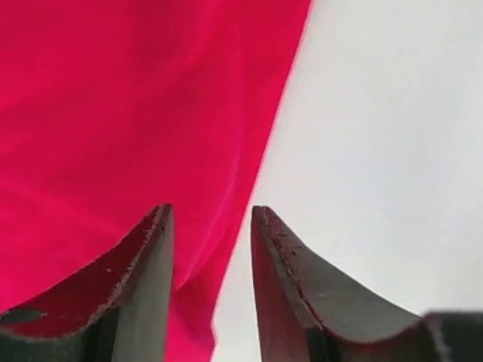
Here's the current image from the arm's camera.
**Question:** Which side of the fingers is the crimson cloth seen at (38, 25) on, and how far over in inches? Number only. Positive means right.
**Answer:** -2.6

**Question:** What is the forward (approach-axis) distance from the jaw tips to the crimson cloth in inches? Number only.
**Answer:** 3.2

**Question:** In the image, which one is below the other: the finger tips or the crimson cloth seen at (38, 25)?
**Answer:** the finger tips

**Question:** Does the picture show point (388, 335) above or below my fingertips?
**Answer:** below

